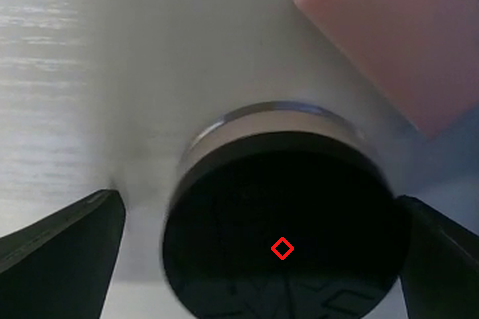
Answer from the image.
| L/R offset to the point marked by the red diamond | right by 8 mm |
